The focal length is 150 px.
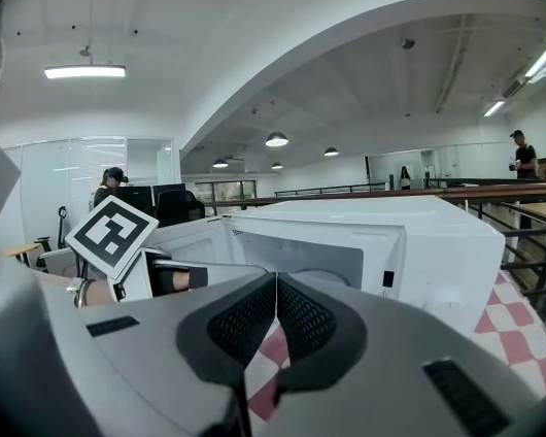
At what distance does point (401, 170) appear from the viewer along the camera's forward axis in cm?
388.5

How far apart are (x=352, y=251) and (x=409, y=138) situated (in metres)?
5.220

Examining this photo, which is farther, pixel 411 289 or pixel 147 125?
pixel 147 125

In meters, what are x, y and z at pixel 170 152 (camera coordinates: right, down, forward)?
(-2.134, -1.317, 2.718)

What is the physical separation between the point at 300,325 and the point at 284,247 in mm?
453

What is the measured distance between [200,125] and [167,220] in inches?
68.16

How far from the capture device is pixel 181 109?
8.534 feet

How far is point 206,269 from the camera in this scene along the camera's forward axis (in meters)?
0.129

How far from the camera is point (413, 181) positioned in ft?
12.082

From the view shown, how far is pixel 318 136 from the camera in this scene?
16.256 ft

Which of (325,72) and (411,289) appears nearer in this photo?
(411,289)

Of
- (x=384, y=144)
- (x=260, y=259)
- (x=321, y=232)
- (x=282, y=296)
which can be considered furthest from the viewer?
(x=384, y=144)

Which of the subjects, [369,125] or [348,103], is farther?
[369,125]

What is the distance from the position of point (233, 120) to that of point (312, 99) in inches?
81.56

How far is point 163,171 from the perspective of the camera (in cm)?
274.6

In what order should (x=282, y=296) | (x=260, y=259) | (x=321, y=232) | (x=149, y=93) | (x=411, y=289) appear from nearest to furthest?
(x=282, y=296) < (x=411, y=289) < (x=321, y=232) < (x=260, y=259) < (x=149, y=93)

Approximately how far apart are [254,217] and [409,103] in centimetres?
498.1

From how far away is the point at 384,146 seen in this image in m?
3.817

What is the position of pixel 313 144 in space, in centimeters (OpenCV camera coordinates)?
(148.9, -268.6, 518.5)

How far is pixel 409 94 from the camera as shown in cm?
215.3

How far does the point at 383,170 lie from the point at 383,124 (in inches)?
58.74

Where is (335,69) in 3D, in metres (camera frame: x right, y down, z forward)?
(1.121, -2.680, 1.957)

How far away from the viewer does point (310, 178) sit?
575.7cm
